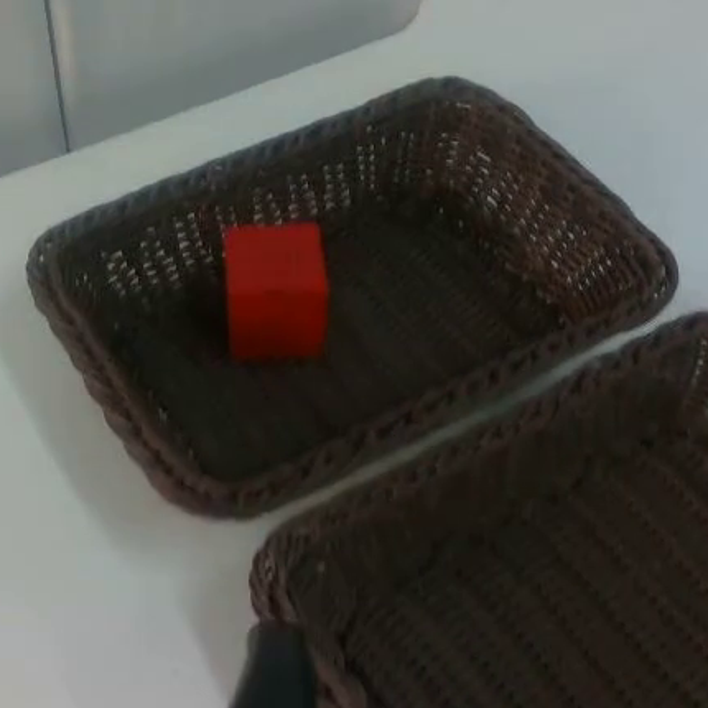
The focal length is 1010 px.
If the camera can't move and both are equally far away, which of the brown wicker basket @ x=484, y=259 or the red cube @ x=272, y=262 would need a more telephoto setting to fill the picture?
(1) the brown wicker basket
(2) the red cube
(2) the red cube
In an unaltered print of this photo, which half, left or right, should you tell a friend to check for the part of the brown wicker basket @ x=484, y=259?
(1) right
(2) left
(1) right
Suppose someone pokes the brown wicker basket @ x=484, y=259 so it slides right in the picture; does it go away from the centre or toward the centre of the frame?
(1) toward the centre
(2) away from the centre
(2) away from the centre
